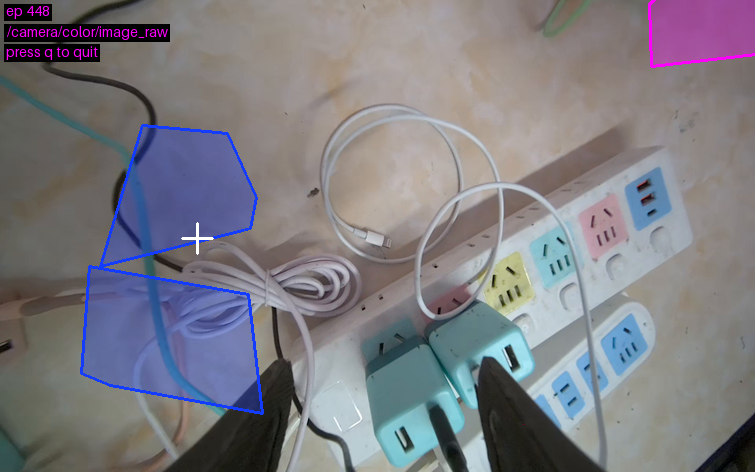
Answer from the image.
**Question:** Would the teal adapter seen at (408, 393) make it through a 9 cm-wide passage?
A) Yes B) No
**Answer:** A) Yes

